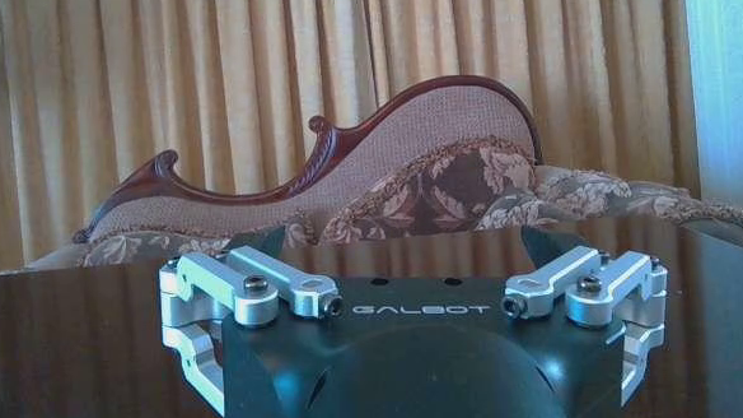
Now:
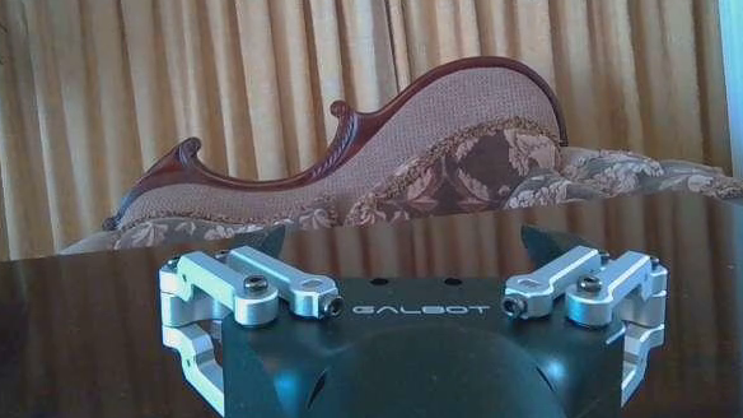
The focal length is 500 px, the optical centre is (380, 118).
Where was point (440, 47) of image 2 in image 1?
[419, 65]
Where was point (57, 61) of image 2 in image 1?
[33, 70]
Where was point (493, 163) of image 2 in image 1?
[468, 181]
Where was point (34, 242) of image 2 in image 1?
[2, 254]
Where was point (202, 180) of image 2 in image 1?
[178, 193]
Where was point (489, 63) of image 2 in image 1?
[467, 81]
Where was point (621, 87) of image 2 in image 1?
[596, 107]
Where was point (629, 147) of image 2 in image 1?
[601, 167]
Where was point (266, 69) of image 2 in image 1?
[246, 82]
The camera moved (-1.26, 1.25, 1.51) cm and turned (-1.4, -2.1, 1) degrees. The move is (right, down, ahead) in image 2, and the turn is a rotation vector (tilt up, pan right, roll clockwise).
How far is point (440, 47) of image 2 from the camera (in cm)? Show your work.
Same point in image 1: (419, 65)
Lens distortion: small
Corrected for the turn = (419, 65) rotated by (1.4, 2.1, -1) degrees = (437, 52)
Shift in y = 52 - 47 = 5 px, too small to triangulate
Depth ≈ 239.3 cm
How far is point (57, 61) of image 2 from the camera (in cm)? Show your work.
Same point in image 1: (33, 70)
Lens distortion: small
Corrected for the turn = (33, 70) rotated by (1.4, 2.1, -1) degrees = (58, 65)
Shift in y = 65 - 61 = 4 px, too small to triangulate
Depth ≈ 230.9 cm
